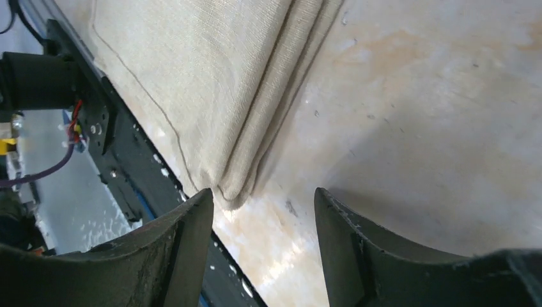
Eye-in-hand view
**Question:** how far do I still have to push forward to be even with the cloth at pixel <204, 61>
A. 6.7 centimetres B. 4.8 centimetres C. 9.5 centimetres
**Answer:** C. 9.5 centimetres

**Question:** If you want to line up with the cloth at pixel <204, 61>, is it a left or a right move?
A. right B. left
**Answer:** B. left

